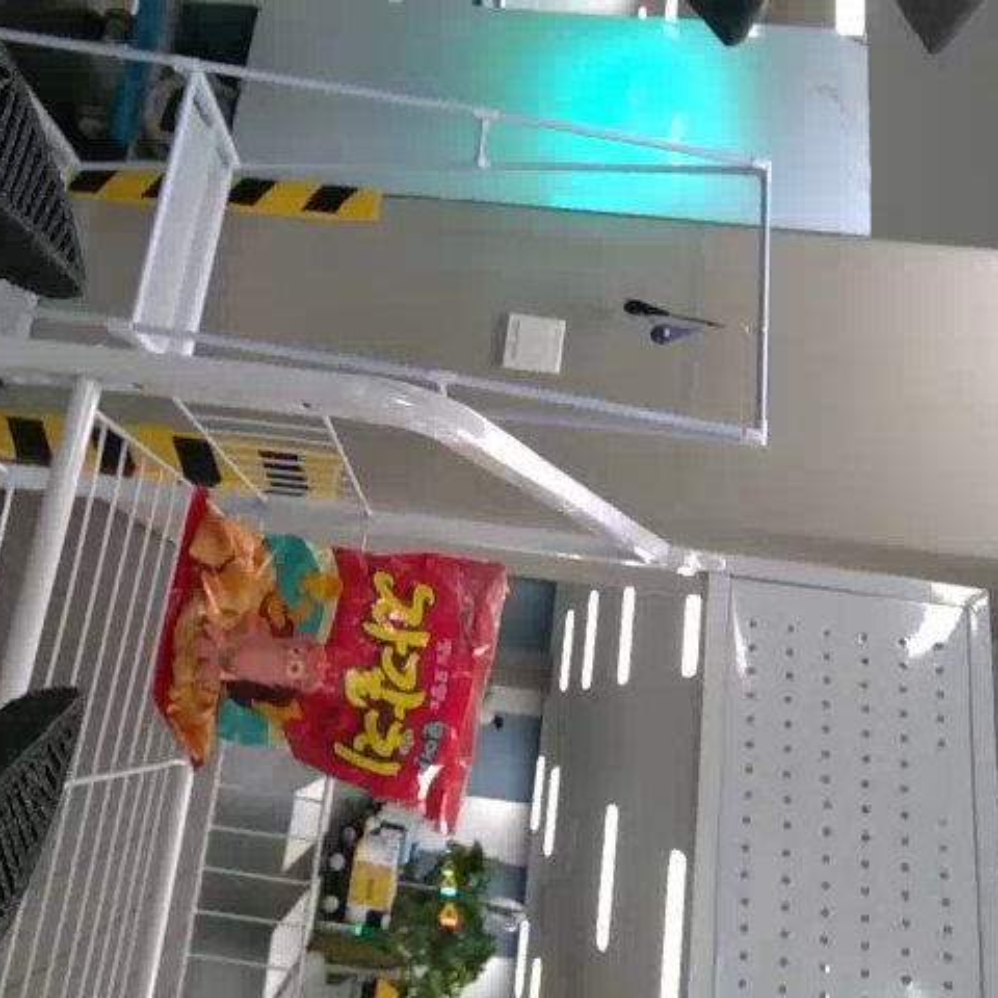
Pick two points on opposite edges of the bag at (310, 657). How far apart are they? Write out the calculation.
Physical size ≈ 20.3 cm
Endpoints: (165, 621), (480, 699)
Size in pixels = √((480 - 165)² + (699 - 621)²) = 325 px
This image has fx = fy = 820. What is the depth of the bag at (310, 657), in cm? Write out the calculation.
Depth = focal length × physical size / size in pixels = 820 × 20.3 / 325 = 51.2 cm
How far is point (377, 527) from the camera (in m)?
0.58
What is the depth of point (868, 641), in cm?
55.2
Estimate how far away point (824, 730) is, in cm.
54.2
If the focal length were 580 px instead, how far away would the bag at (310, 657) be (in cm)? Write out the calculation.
Depth = focal length × physical size / size in pixels = 580 × 20.3 / 325 = 36.2 cm
